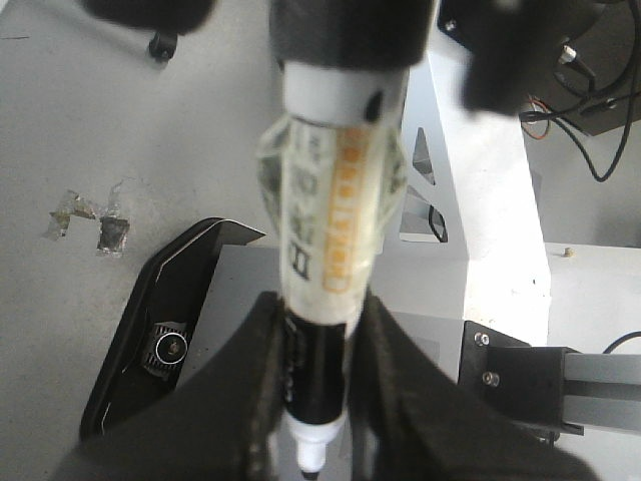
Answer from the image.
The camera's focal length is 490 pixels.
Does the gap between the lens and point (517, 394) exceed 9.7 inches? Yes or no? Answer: Yes.
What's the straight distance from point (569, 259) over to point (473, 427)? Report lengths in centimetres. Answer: Approx. 59.8 centimetres.
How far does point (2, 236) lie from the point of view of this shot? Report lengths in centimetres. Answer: Approx. 84.0 centimetres.
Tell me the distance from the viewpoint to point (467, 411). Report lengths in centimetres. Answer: Approx. 6.9 centimetres.
